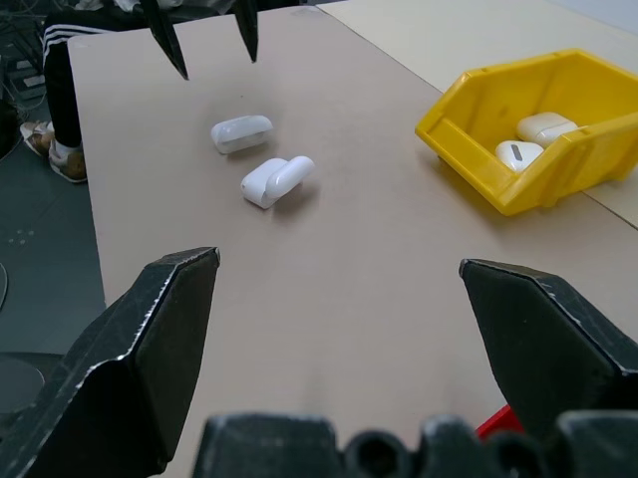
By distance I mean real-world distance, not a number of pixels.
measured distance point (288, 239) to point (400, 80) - 28.8 centimeters
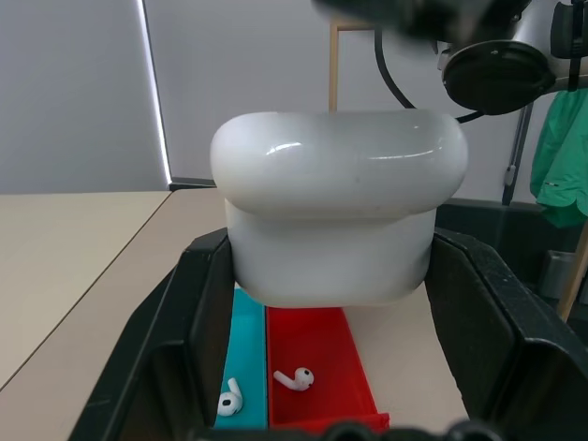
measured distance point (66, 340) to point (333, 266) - 36.8 centimeters
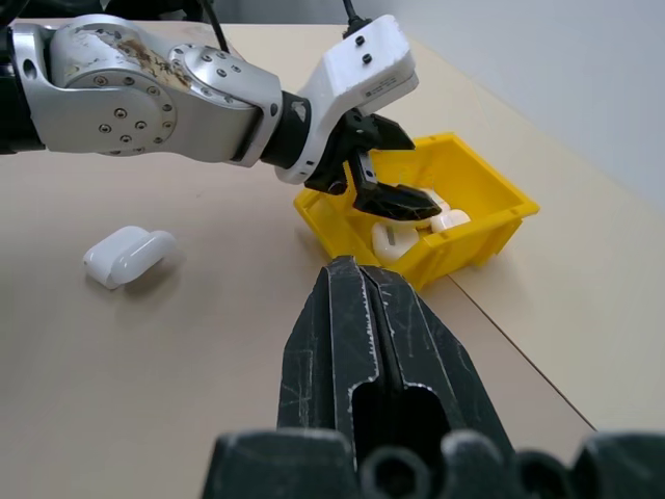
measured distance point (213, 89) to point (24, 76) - 8.6 centimeters
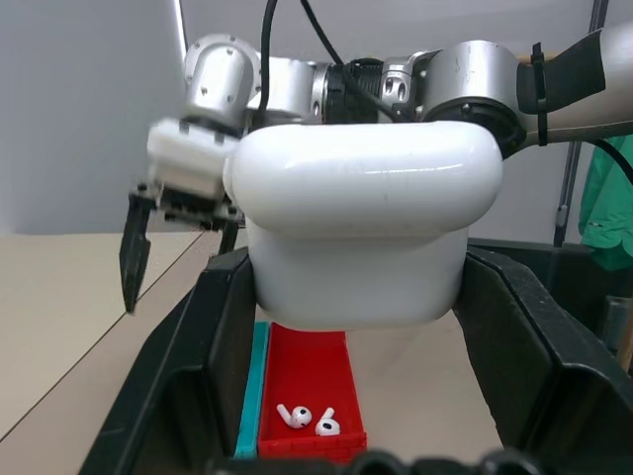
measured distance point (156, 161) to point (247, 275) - 17.9 centimeters
